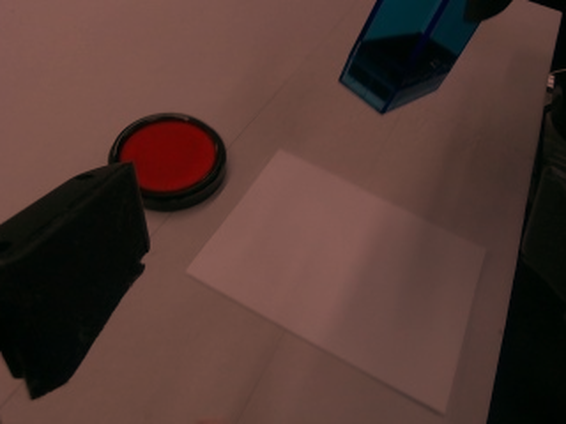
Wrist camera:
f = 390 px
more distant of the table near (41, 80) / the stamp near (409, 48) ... table
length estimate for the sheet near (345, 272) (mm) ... 149
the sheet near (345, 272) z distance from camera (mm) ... 220
